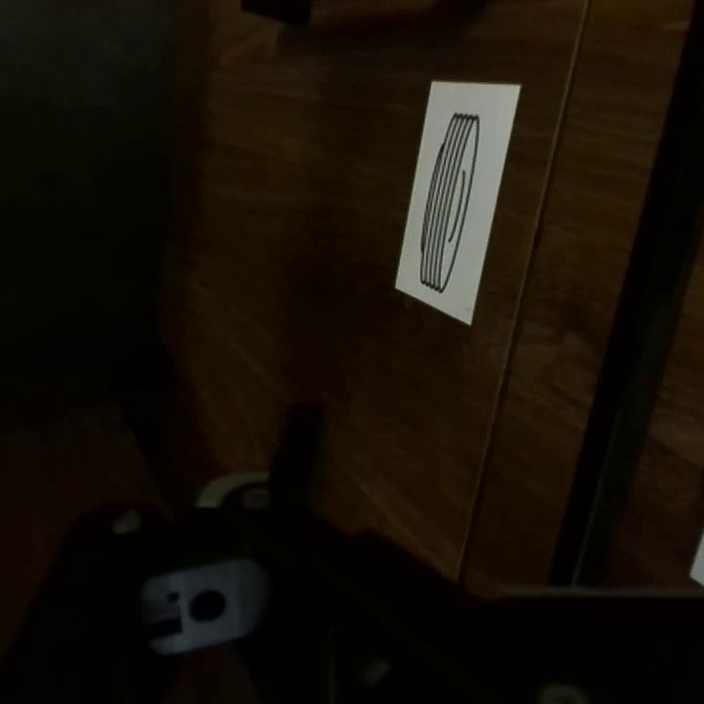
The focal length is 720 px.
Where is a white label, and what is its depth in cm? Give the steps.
Position in the image: (469, 118)
Edge pixels: (433, 306), (476, 83)
Apparent span = √((476 - 433)² + (306 - 83)²) = 227 px
True span ≈ 9.4 cm
Distance from the camera = focal length × true span / apparent span = 720 × 9.4 / 227 = 29.8 cm
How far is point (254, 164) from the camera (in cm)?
52.0
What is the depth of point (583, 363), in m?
0.241
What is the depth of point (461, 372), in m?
0.299
